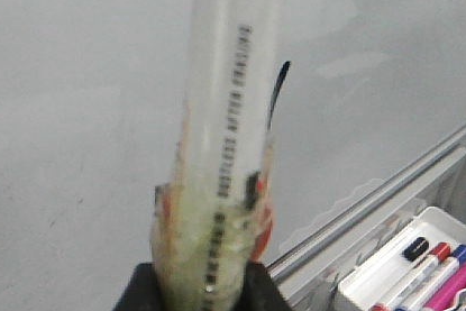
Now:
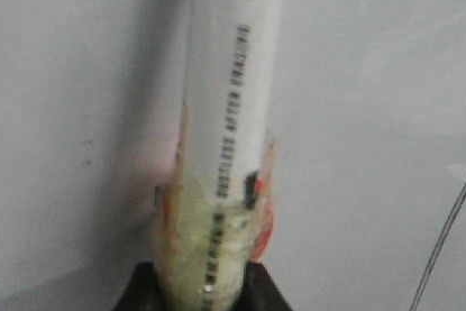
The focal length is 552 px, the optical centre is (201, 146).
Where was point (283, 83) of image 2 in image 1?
[120, 117]
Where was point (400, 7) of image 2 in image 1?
[180, 52]
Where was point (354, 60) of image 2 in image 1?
[161, 89]
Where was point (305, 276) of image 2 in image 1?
hidden
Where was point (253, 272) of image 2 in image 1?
on the gripper
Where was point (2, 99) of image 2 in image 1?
out of view
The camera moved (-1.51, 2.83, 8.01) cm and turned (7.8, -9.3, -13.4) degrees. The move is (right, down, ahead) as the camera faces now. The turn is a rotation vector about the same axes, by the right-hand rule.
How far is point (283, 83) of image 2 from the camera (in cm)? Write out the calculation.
Same point in image 1: (120, 117)
Lens distortion: small
With the camera's turn undone = (120, 117) rotated by (-7.8, 9.3, 13.4) degrees = (210, 184)
Shift in y = 184 − 83 = 101 px
Pixels from centre = 184 − 146 = 38 px
Depth = (focal length × move down − pixels from centre × move ahead) / shift = (552 × 2.83 − 38 × 8.01) / 101 = (1562.16 − 304.38) / 101 = 1257.78 / 101 = 12.5 cm
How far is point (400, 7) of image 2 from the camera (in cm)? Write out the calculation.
Same point in image 1: (180, 52)
Lens distortion: small
With the camera's turn undone = (180, 52) rotated by (-7.8, 9.3, 13.4) degrees = (283, 135)
Shift in y = 135 − 7 = 128 px
Pixels from centre = 135 − 146 = -11 px
Depth = (focal length × move down − pixels from centre × move ahead) / shift = (552 × 2.83 − (-11) × 8.01) / 128 = (1562.16 − (-88.11)) / 128 = 1650.27 / 128 = 12.9 cm
